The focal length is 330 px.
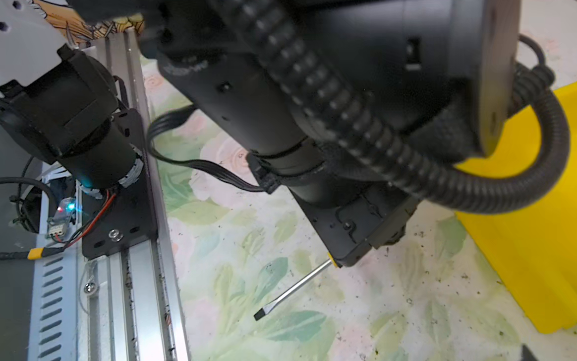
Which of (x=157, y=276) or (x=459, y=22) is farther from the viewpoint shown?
(x=157, y=276)

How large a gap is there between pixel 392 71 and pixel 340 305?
0.256m

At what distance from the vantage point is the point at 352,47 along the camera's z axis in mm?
82

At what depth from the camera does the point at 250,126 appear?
13.8cm

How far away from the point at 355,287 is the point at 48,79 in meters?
0.305

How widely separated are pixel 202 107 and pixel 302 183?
6.1 cm

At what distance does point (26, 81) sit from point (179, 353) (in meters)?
0.236

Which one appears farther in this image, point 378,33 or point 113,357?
point 113,357

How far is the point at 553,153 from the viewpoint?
0.089 meters

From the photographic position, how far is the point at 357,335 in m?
0.279

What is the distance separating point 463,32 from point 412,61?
1.2 centimetres

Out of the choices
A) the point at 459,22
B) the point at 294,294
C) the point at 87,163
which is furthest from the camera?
the point at 87,163

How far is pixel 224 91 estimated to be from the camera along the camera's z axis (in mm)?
125

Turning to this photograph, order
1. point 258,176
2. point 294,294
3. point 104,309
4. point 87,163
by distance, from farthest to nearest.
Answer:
point 87,163 > point 104,309 > point 294,294 > point 258,176

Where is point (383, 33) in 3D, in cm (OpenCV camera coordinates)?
(2.3, -3.2, 7.5)

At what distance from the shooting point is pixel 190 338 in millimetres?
311

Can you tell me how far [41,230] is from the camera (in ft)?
1.346

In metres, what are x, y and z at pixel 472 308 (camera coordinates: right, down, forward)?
(0.163, 0.106, 0.269)

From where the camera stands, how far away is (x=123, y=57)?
1.951 feet

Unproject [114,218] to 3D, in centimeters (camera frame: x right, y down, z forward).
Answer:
(-18.1, 3.9, 39.3)

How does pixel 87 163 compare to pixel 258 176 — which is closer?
pixel 258 176

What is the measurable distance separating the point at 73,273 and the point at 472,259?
39.5cm

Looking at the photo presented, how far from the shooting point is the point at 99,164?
0.383 metres
